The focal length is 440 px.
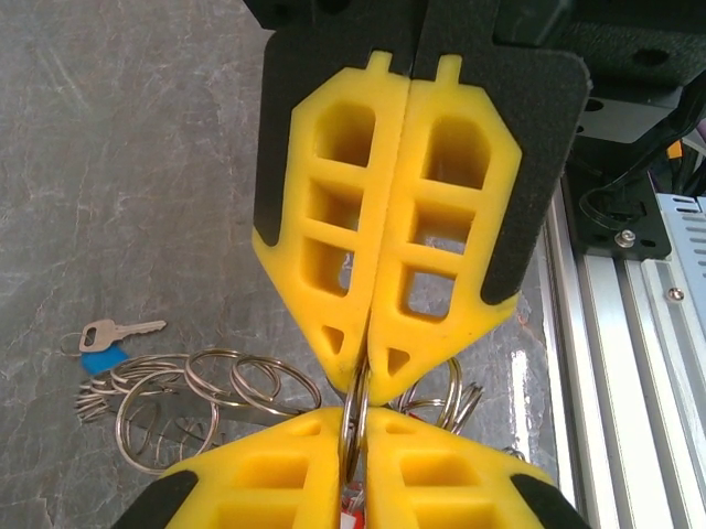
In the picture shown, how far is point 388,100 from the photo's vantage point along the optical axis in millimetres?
71

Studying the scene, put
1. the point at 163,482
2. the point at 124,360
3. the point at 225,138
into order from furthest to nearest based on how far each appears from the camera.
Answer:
the point at 225,138, the point at 124,360, the point at 163,482

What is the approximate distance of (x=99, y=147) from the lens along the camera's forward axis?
15.11 inches

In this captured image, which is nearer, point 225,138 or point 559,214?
point 559,214

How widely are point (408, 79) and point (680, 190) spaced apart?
406 millimetres

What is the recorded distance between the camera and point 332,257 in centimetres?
9.7

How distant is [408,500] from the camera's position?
0.191ft

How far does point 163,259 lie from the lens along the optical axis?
32.0 cm

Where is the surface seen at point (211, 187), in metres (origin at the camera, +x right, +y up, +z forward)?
(-0.113, 0.064, 0.359)

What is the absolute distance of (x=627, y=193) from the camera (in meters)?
0.34

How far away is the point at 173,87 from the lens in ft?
1.41

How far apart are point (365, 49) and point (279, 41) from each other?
0.052ft

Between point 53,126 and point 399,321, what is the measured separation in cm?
44.7

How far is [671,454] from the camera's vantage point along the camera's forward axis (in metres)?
0.25

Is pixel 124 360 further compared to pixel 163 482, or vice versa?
pixel 124 360

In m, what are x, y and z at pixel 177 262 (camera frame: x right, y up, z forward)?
(-0.126, 0.002, 0.319)

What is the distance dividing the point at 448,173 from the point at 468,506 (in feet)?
0.19
